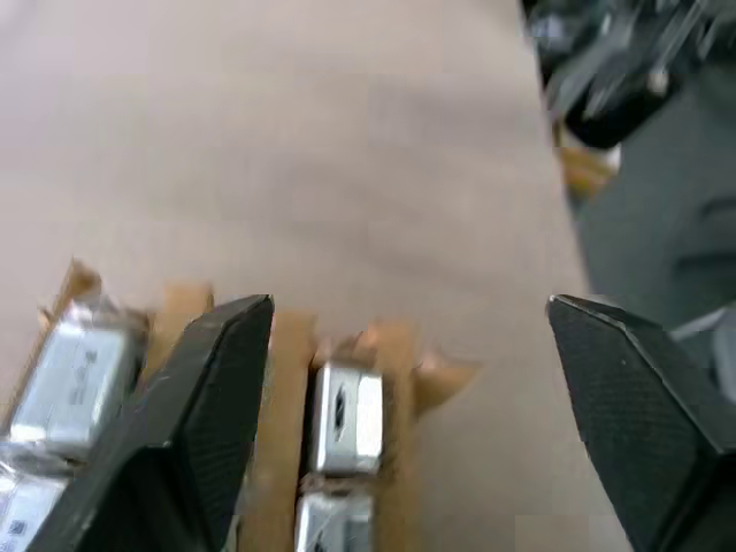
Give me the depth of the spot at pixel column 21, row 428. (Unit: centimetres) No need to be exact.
13 centimetres
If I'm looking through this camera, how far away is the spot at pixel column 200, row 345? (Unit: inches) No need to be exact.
3 inches
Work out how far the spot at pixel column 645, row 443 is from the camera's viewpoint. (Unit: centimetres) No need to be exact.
7 centimetres
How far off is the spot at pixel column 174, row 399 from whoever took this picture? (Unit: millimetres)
61 millimetres
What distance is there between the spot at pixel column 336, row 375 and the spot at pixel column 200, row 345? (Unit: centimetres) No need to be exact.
11 centimetres
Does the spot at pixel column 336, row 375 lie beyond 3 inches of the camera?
Yep
